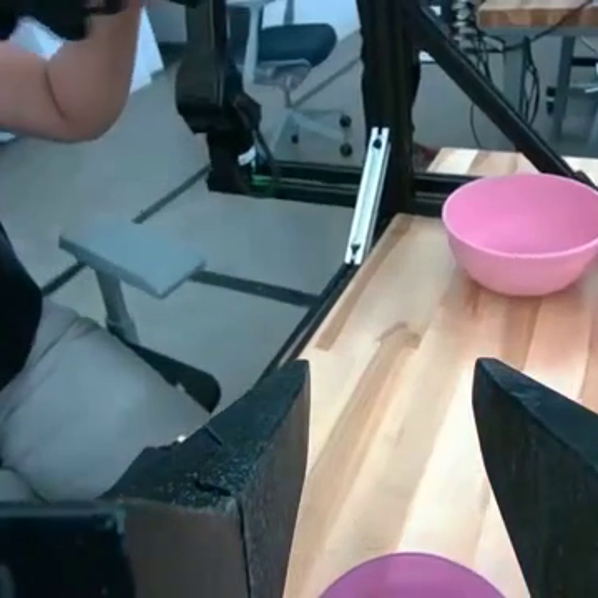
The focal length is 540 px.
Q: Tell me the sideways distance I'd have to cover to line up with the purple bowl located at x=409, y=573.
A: 22 mm to the right
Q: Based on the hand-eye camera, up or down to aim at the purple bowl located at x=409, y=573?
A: down
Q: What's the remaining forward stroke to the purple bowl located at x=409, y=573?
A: approx. 130 mm
